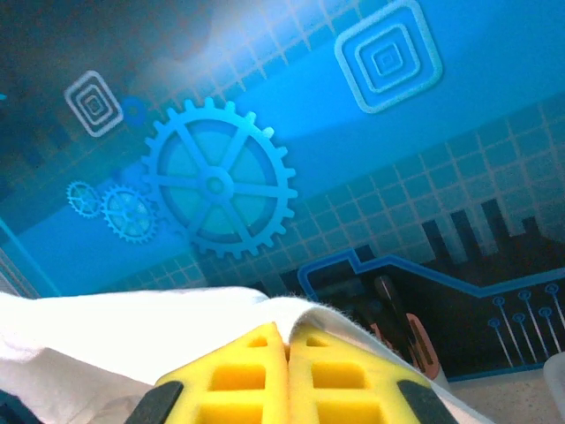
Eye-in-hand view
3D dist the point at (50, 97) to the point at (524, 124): 74.7 cm
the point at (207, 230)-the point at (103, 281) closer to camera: the point at (207, 230)
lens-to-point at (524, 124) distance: 43.7 cm
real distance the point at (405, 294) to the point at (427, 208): 16.0 cm
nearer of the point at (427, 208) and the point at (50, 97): the point at (427, 208)
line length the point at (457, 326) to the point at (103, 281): 72.3 cm
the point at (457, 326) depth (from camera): 58.0 cm
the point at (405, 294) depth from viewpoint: 58.3 cm
